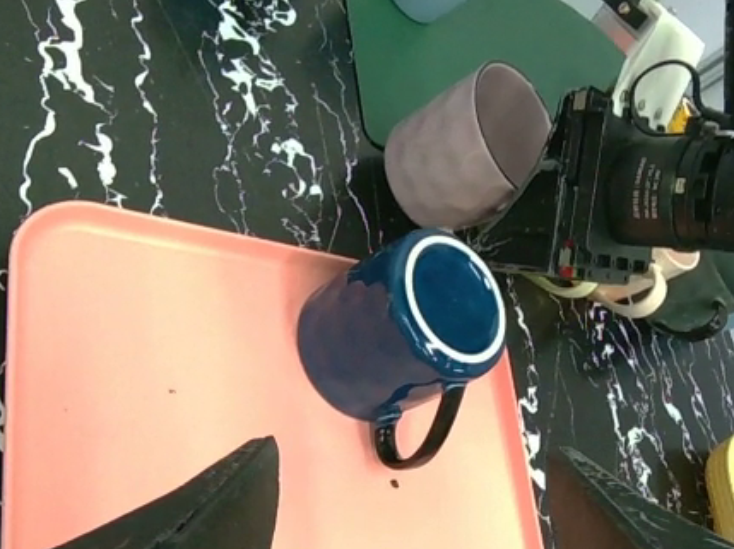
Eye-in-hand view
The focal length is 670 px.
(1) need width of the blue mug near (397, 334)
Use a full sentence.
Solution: To grasp the blue mug near (397, 334), the gripper must open about 110 millimetres.
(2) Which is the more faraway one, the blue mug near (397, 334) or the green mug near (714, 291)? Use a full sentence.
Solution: Of the pair the blue mug near (397, 334) and the green mug near (714, 291), the one farther out is the green mug.
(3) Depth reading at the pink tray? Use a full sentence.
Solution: Measured from the camera, the pink tray is 316 millimetres away.
